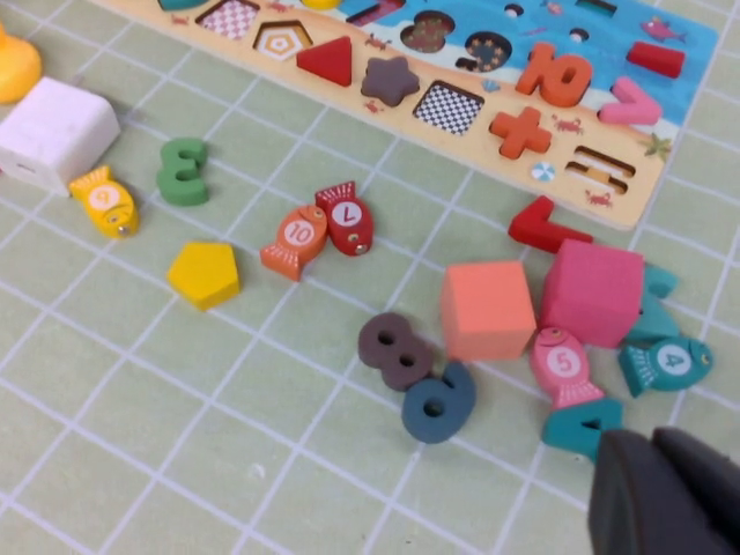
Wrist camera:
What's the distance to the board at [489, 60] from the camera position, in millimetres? I'd say 422 millimetres.
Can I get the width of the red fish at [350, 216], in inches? My estimate is 0.9 inches.
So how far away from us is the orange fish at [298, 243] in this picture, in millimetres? Maybe 348 millimetres.
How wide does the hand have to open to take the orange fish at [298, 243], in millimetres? Just about 23 millimetres.
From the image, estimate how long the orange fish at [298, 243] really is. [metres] close to 0.040 metres
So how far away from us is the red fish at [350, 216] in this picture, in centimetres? Depth: 35.5 centimetres.
